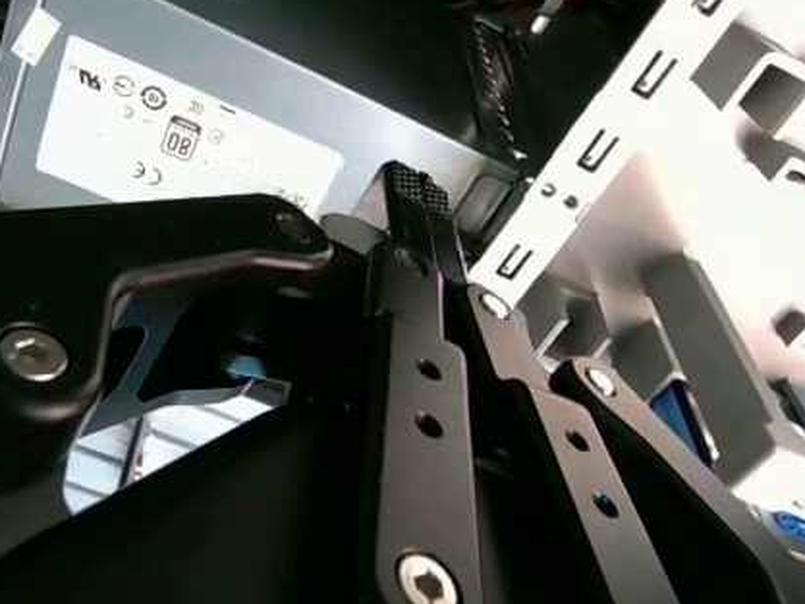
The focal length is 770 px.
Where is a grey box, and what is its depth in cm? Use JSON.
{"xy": [263, 20], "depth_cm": 21.1}
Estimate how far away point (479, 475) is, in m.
0.093
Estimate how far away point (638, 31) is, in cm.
17.5
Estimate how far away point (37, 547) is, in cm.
6.1
